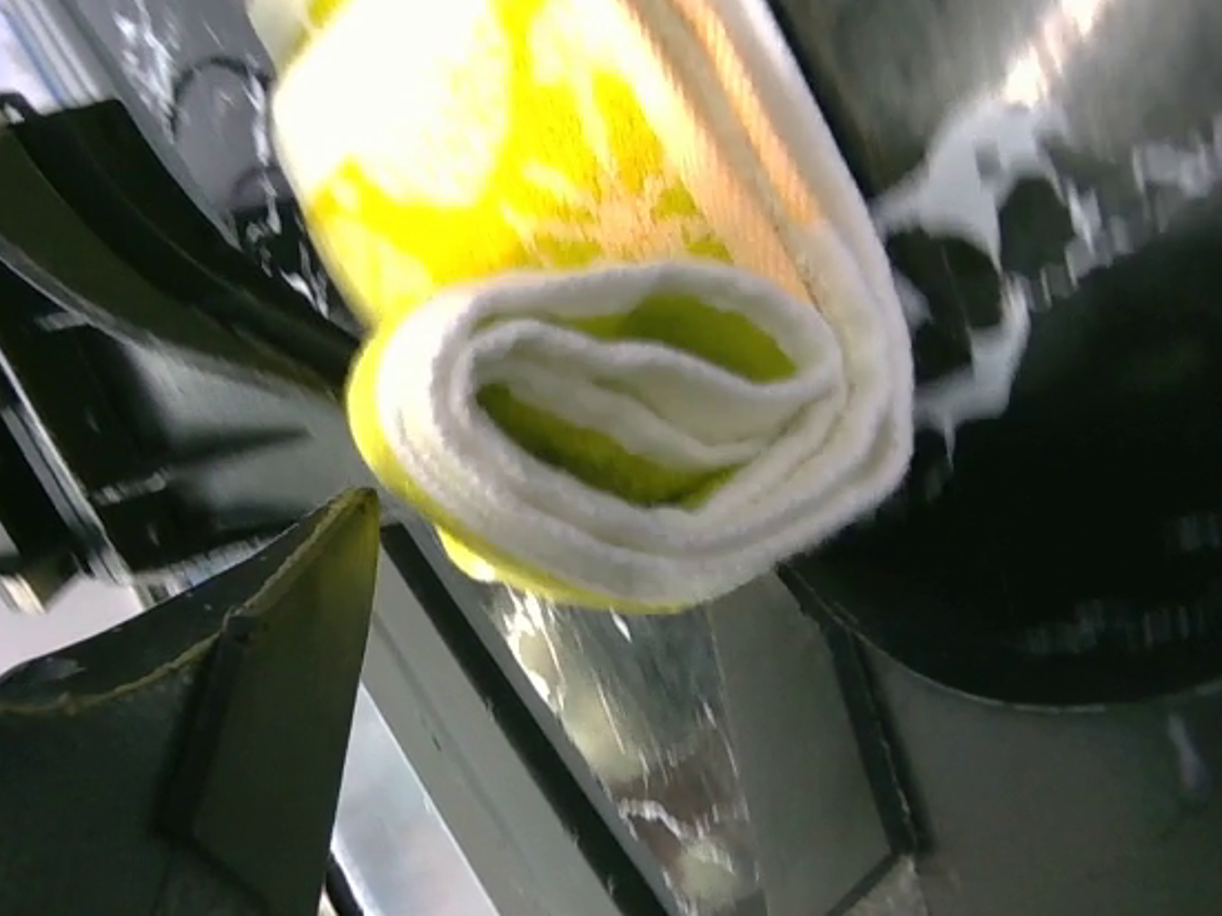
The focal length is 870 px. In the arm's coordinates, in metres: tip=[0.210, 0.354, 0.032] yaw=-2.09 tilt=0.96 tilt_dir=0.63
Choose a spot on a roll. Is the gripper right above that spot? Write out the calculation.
Roll: pixel (639, 433)
Spot straight below the gripper: (646, 454)
Gap right in the image ≈ 0.036 m
Gap up in the image ≈ 0.038 m
Image right, in the arm's axes = (cos(yaw), sin(yaw)) = (cos(-2.09), sin(-2.09)) = (-0.496, -0.868)
Image up, in the arm's axes = (-sin(yaw), cos(yaw)) = (0.868, -0.496)
Move = gap right × image right + gap up × image up = 0.036 × (-0.496, -0.868) + 0.038 × (0.868, -0.496) = (0.015, -0.050) m
New position = tip + move = (0.210, 0.354) + (0.015, -0.050) = (0.225, 0.304) m
Length of the move = √(0.015² + (-0.050)²) = 0.052 m
Lined up (within 0.02 m)? 0.052 ≥ 0.02, so no
